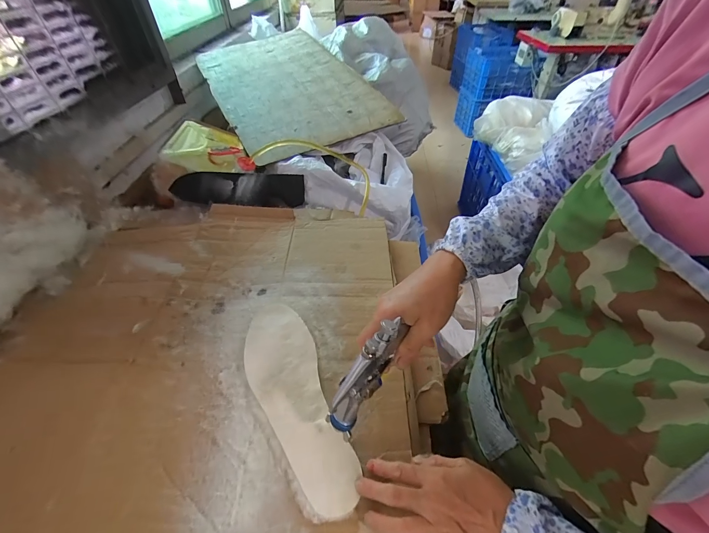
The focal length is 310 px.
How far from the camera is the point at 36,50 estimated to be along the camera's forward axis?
60.7cm

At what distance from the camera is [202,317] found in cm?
50.0

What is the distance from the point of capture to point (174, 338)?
1.554 feet

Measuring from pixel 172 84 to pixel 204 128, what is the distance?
1.036 feet

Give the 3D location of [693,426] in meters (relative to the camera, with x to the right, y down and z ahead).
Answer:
(0.161, 0.076, 0.149)

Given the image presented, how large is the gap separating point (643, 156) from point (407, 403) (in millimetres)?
346

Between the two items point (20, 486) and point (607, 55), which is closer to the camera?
point (20, 486)

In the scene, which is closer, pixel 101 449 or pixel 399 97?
pixel 101 449

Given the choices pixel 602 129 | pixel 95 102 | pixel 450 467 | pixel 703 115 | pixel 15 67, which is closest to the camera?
pixel 703 115

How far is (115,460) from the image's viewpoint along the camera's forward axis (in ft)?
1.169

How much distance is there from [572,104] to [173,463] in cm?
151.6

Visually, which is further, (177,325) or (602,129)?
(177,325)

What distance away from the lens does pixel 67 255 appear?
1.854 ft

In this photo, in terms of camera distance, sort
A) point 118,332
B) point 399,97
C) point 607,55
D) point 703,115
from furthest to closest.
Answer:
point 607,55 → point 399,97 → point 118,332 → point 703,115

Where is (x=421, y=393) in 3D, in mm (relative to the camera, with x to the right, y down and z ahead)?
(95, 181, 447)

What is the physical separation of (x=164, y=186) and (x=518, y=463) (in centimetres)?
81.3

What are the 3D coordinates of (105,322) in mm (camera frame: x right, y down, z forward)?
(-379, 86, 477)

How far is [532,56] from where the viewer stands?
212.2 centimetres

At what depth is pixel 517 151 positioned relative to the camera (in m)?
1.266

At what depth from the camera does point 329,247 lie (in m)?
0.616

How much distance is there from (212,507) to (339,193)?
65.2 centimetres

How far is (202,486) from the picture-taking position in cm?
35.1

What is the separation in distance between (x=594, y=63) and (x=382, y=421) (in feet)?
8.477
